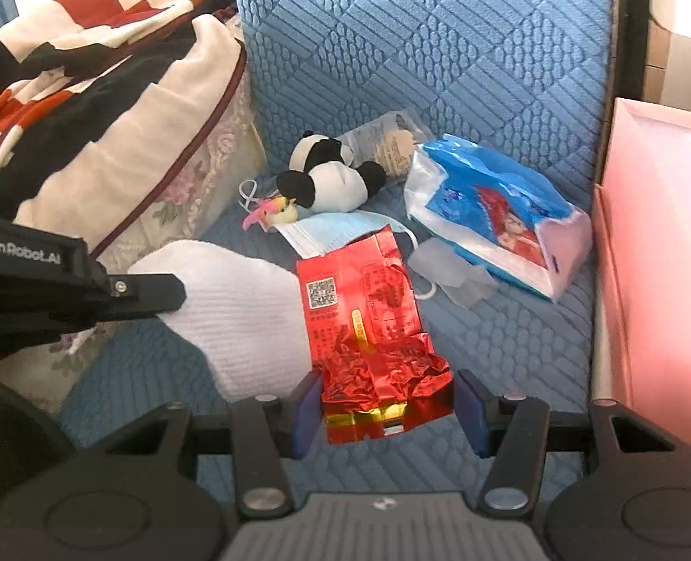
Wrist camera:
depth at the surface at (522, 289): 0.278 meters
range to the surface at (575, 436): 0.077 meters
the surface at (430, 218) depth: 0.313 meters
the surface at (95, 268)/the surface at (346, 120) closer to camera: The surface at (95, 268)
the surface at (183, 14) depth value: 0.382 meters
the surface at (98, 38) z-depth: 0.378 meters
measured distance the surface at (98, 38) to the surface at (430, 218): 0.464 meters
